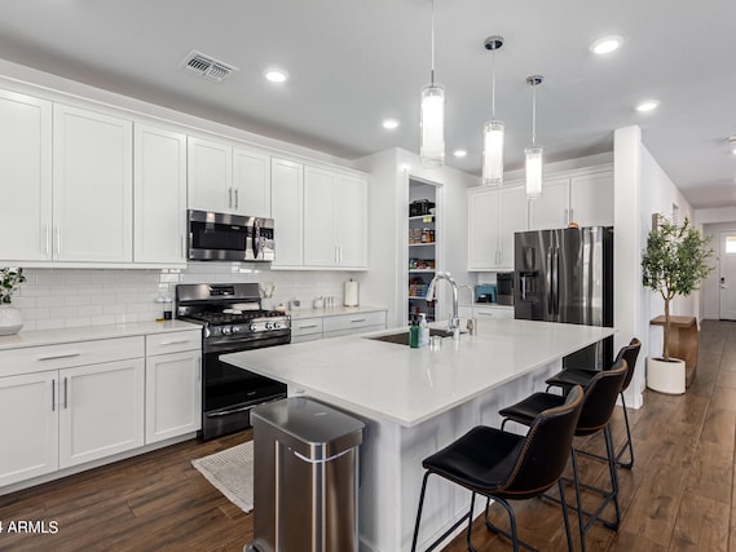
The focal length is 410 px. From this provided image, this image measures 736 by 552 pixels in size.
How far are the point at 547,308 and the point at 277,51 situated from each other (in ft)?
11.5

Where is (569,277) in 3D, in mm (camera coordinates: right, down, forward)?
(2102, 13, 4160)

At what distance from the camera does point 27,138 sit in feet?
8.72

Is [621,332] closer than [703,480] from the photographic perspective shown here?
No

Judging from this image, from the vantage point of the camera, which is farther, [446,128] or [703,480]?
[446,128]

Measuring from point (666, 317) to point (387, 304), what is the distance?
9.85 ft

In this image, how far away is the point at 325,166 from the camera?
4.40 m

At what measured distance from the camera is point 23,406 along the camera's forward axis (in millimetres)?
2460

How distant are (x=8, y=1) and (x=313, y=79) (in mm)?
1683

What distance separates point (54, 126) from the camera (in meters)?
2.75

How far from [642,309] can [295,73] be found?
4.00 m

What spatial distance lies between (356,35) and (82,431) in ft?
9.86

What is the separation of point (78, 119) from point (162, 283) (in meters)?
1.35

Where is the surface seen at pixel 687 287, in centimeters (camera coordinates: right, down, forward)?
(327, 12, 405)

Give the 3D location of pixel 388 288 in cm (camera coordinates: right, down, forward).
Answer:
(24, 15, 460)

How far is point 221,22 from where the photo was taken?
2.33 meters

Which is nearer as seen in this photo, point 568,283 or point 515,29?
point 515,29

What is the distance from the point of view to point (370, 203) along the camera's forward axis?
4.84 metres

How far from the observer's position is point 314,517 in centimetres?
154

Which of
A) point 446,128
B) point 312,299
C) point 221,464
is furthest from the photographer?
point 312,299

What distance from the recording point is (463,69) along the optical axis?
109 inches

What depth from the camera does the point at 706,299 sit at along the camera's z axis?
10021 millimetres

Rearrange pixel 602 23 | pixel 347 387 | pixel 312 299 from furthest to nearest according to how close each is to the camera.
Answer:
pixel 312 299
pixel 602 23
pixel 347 387
